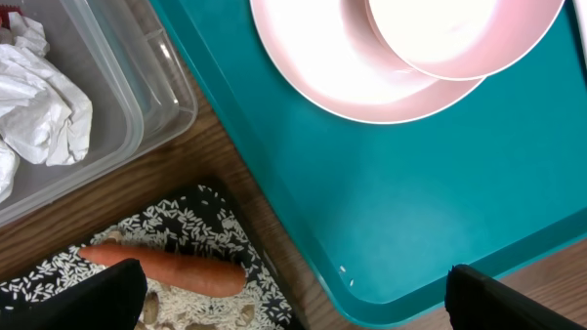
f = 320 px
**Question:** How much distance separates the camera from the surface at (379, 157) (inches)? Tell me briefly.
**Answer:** Looks like 10.0 in.

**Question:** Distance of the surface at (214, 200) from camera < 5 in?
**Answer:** No.

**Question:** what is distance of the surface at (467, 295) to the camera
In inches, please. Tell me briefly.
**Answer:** Estimated at 3.3 in.

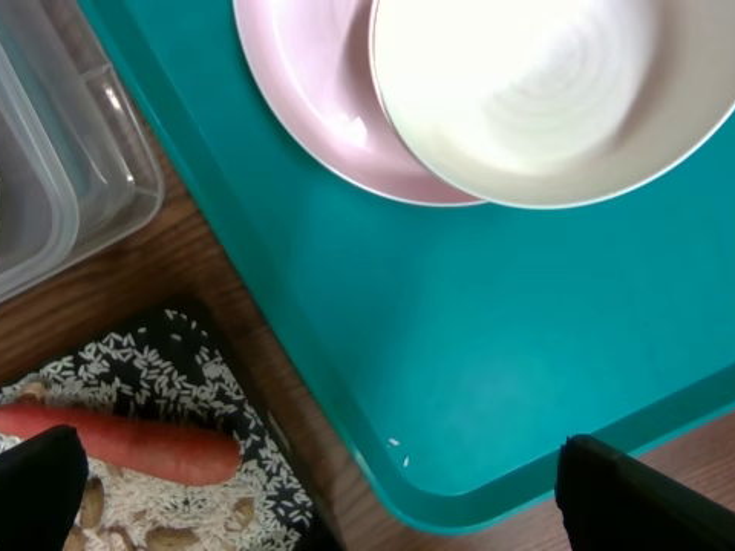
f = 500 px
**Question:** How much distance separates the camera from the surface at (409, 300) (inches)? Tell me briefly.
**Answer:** Looks like 10.3 in.

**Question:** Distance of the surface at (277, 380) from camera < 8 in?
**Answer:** No.

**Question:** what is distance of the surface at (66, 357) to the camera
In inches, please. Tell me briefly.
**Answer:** Estimated at 9.7 in.

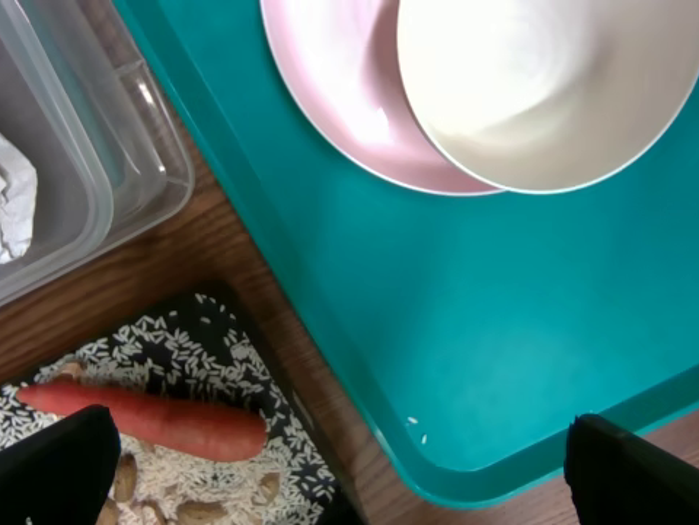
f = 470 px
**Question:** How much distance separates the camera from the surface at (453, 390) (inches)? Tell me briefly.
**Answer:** Looks like 10.8 in.

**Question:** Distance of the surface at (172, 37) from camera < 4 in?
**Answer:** No.

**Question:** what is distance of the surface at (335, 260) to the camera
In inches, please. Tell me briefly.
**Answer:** Estimated at 10.0 in.

